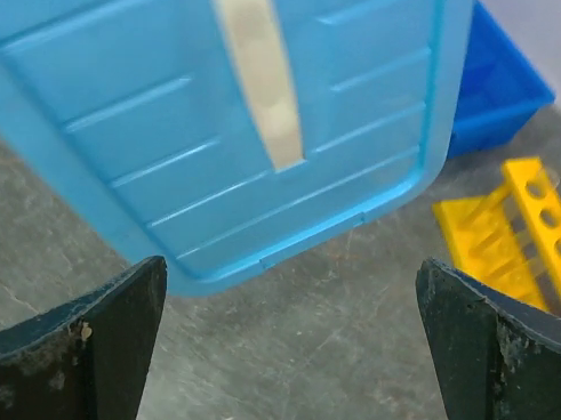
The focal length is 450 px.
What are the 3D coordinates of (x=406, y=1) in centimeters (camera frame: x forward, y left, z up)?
(22.3, -6.3, 10.5)

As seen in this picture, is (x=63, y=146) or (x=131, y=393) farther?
(x=63, y=146)

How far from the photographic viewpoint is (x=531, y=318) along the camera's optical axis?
0.295 feet

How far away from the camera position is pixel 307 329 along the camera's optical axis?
42.4 centimetres

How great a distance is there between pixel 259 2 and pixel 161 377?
0.322 metres

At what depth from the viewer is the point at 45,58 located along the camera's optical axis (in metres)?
0.181

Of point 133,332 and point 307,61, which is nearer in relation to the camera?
point 133,332

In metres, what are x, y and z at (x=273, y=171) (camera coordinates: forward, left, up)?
(0.279, 0.004, 0.024)

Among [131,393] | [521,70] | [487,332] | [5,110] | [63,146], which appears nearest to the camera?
[487,332]

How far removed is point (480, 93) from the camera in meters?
0.585

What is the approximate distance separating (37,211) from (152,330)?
14.75 inches

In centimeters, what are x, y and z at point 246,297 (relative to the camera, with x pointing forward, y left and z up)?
(43.2, 3.3, -8.4)

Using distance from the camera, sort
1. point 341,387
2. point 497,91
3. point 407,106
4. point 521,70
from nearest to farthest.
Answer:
point 407,106 < point 341,387 < point 521,70 < point 497,91

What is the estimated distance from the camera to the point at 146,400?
1.252 feet

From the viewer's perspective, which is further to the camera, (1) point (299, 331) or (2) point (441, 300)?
(1) point (299, 331)

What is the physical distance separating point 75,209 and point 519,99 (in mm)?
511

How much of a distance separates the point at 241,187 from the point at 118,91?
0.098 meters

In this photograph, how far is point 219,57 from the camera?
0.210 m

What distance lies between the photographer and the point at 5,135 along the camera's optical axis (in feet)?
0.642

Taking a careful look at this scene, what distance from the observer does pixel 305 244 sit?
346mm

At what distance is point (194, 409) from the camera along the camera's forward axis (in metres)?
0.382

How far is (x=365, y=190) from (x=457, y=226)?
0.658 feet

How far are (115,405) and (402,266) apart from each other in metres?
0.395
